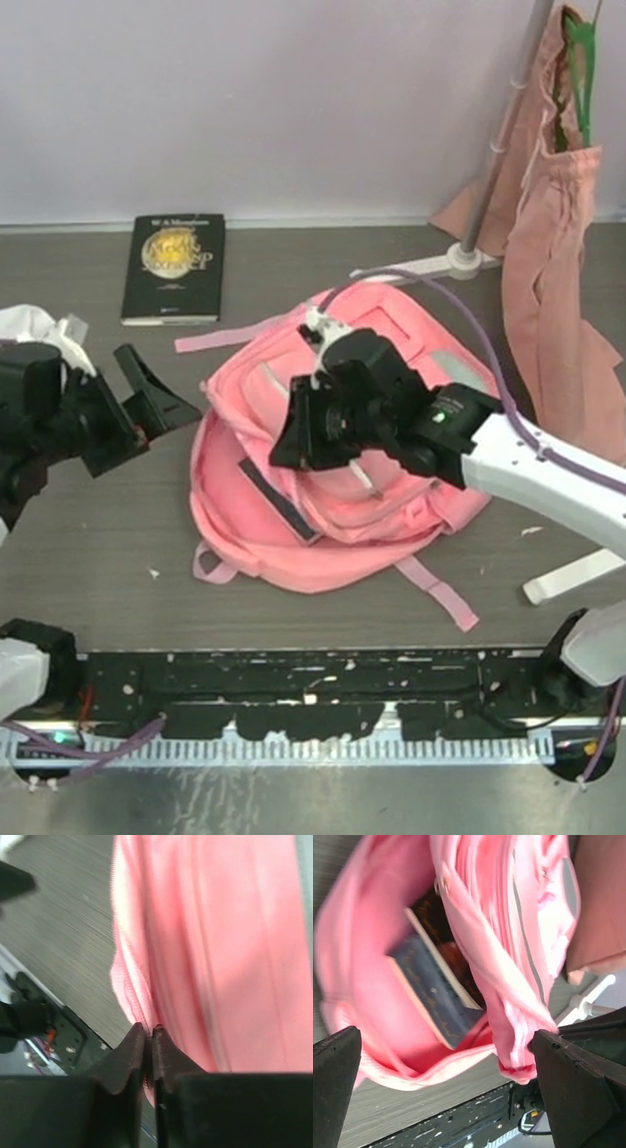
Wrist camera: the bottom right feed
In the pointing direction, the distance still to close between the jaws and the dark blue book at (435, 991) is 12.0 cm.
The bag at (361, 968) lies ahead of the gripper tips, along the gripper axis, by 12.8 cm.
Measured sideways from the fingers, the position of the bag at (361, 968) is 8.8 cm to the left.
